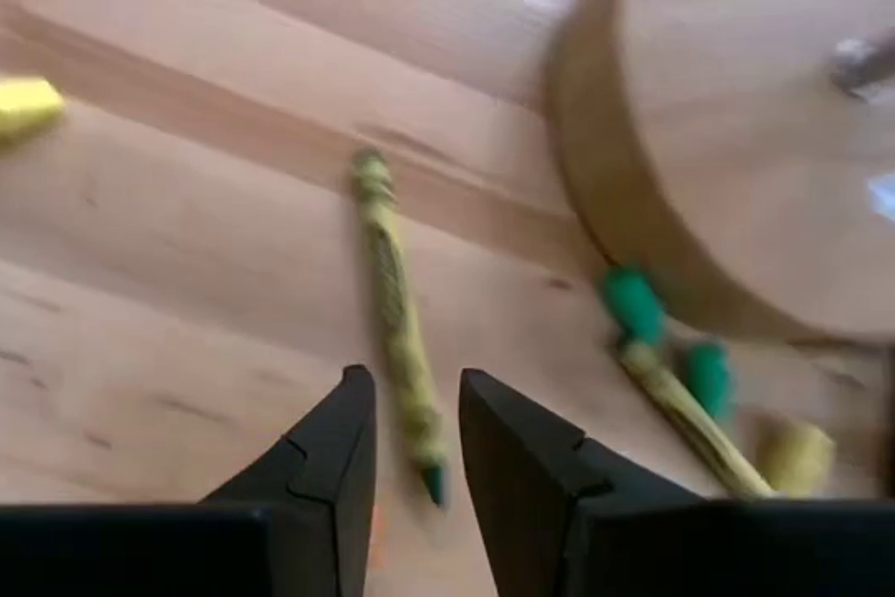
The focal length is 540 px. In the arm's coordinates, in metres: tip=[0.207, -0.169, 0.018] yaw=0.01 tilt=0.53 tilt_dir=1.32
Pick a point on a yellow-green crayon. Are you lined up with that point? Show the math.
Yellow-green crayon: at (395, 307)
Going straight down, the gripper lands at: (397, 386)
Error right in the picture ≈ -0.001 m
Error up in the picture ≈ 0.020 m
Picture right, in the arm's axes = (cos(yaw), sin(yaw)) = (cos(0.01), sin(0.01)) = (1.000, 0.010)
Picture up, in the arm's axes = (-sin(yaw), cos(yaw)) = (-0.010, 1.000)
Move = error right · picture right + error up · picture up = -0.001 · (1.000, 0.010) + 0.020 · (-0.010, 1.000) = (-0.001, 0.020) m
Goal = tip + move = (0.207, -0.169) + (-0.001, 0.020) = (0.206, -0.149) m
Distance to move = √((-0.001)² + 0.020²) = 0.02002 m
Lined up (within 0.02 m)? 0.02002 ≥ 0.02, so no
